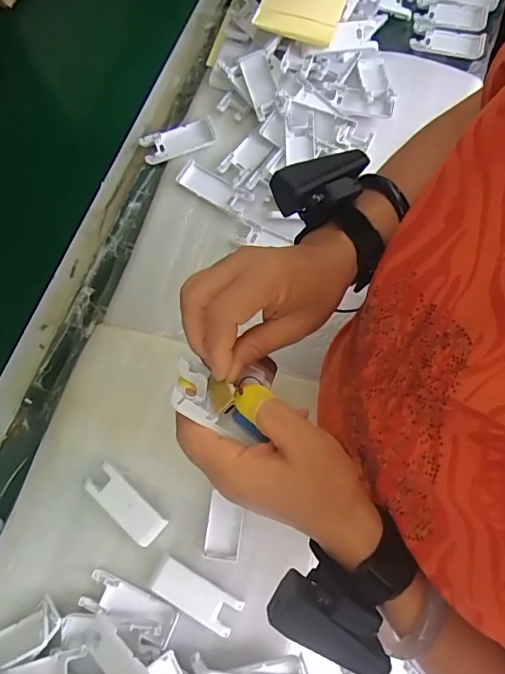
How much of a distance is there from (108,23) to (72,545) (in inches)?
37.03

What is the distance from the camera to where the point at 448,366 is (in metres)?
0.25

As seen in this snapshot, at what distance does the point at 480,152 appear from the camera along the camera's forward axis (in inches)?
9.61

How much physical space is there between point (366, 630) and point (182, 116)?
0.64 m

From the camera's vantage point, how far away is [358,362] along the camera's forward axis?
31.4 cm

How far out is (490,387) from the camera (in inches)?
8.53

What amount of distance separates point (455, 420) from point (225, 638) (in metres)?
0.40

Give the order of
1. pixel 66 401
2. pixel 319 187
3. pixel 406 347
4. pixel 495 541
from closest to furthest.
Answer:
pixel 495 541 → pixel 406 347 → pixel 319 187 → pixel 66 401

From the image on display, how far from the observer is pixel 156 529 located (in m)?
0.52

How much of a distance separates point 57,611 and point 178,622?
5.09 inches

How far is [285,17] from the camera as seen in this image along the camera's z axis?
0.60 m

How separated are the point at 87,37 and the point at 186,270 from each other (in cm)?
64.6

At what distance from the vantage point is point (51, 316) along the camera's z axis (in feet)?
1.97

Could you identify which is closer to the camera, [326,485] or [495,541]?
[495,541]

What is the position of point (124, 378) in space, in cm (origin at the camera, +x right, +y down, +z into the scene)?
(-16.0, 5.2, 57.8)

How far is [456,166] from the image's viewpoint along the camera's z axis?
25.5 cm

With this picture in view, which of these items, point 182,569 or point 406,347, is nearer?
point 406,347

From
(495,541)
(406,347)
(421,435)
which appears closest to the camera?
(495,541)

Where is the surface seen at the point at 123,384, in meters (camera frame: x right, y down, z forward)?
(-0.161, 0.060, 0.577)

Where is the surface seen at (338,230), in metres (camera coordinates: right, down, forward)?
(0.060, -0.075, 0.325)

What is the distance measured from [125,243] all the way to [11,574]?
42.0cm

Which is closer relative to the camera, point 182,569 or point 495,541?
point 495,541

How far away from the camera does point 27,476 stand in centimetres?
54.8
